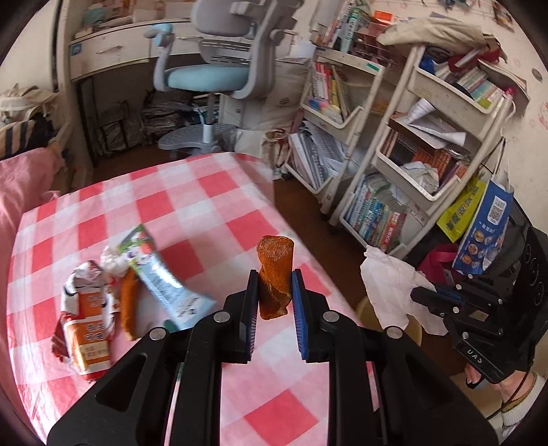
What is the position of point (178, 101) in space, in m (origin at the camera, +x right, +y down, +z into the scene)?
(-0.617, -0.797, 1.122)

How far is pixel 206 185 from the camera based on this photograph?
0.328 m

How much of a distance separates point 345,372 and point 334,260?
0.769 m

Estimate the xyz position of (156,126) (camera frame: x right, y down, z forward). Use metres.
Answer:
(-0.702, -0.584, 1.045)

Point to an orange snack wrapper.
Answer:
(86, 326)

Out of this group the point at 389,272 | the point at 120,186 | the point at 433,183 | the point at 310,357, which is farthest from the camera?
the point at 433,183

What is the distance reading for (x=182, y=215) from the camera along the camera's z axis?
0.280 m

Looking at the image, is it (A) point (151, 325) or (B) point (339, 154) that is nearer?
(A) point (151, 325)

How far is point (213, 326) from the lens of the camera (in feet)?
0.235

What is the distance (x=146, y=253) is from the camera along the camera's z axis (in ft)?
0.570

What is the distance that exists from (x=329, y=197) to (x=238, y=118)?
0.604 m

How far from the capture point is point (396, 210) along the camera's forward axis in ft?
2.269

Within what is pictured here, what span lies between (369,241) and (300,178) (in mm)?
389

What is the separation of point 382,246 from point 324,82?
65.8 cm

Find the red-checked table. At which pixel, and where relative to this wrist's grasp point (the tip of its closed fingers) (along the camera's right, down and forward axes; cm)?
(206, 191), offset (-10.4, -8.4, 18.8)

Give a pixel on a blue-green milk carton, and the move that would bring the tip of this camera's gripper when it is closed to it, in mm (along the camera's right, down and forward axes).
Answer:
[161,274], offset (-99, 11, 34)

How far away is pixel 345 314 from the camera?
0.728ft

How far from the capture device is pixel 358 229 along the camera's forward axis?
784 mm

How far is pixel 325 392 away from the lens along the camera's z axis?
159 millimetres

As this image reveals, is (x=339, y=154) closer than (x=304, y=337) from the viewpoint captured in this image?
No
